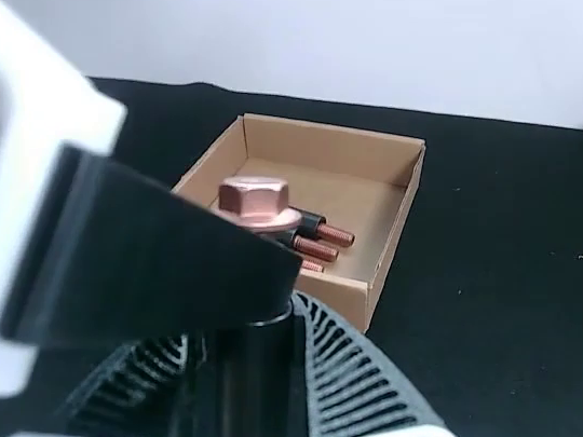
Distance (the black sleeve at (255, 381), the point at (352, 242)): 9 inches
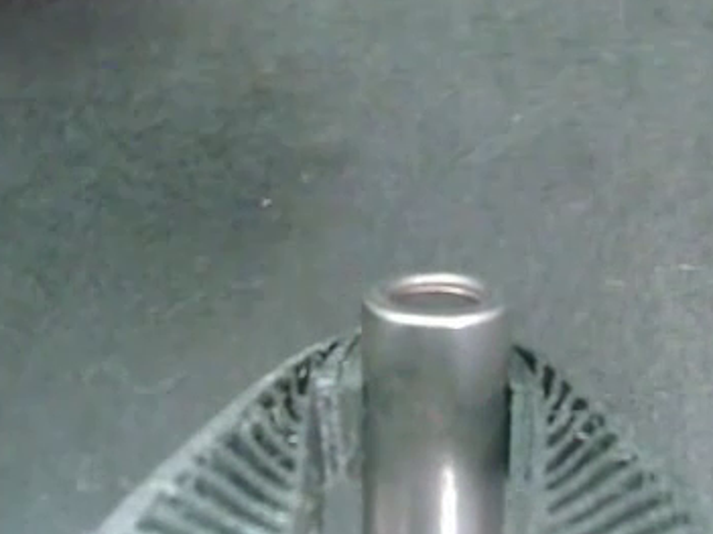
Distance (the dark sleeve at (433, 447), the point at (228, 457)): 1 inch
